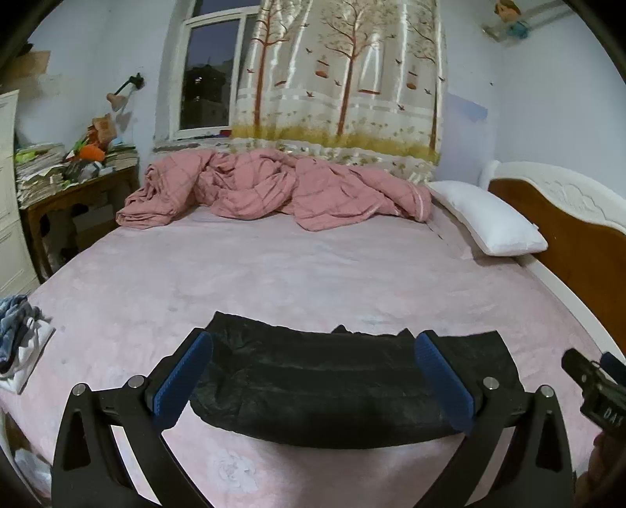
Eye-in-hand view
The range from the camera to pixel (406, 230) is 102.7 centimetres.
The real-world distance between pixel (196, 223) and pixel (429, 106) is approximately 128.8 centimetres.
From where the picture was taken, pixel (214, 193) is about 101.0 centimetres away.
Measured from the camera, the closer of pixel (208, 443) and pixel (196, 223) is pixel (208, 443).
